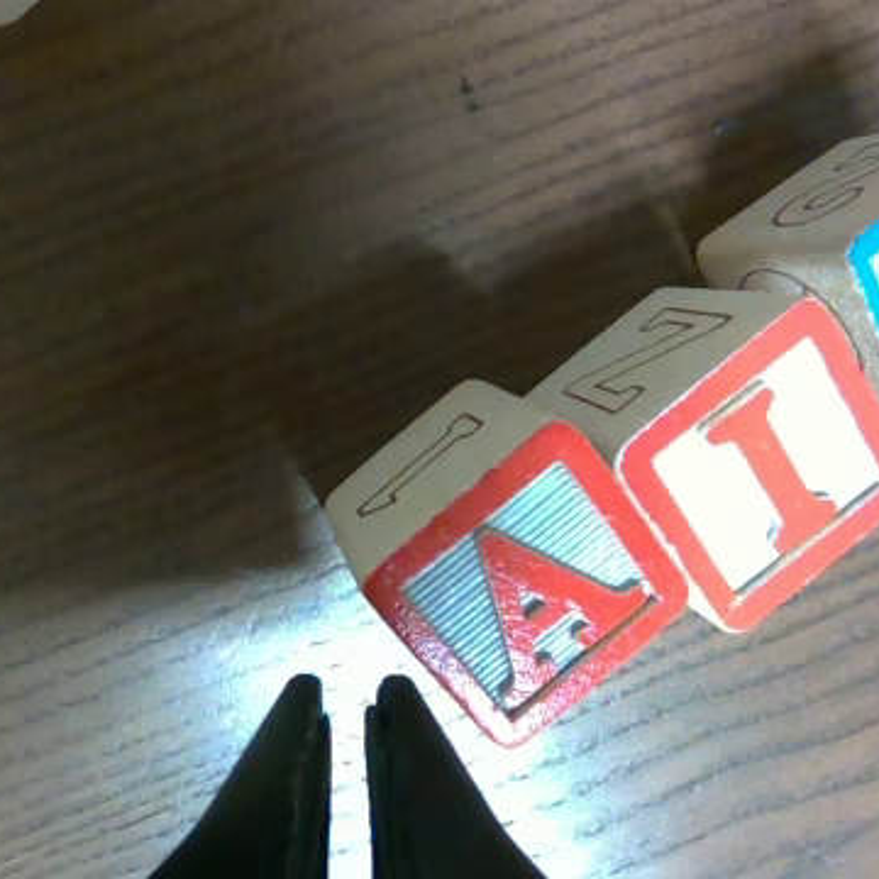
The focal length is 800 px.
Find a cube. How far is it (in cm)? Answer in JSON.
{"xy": [719, 399], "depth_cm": 8.8}
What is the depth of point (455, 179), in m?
0.108
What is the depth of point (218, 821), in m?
0.064
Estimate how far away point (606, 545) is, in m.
0.090
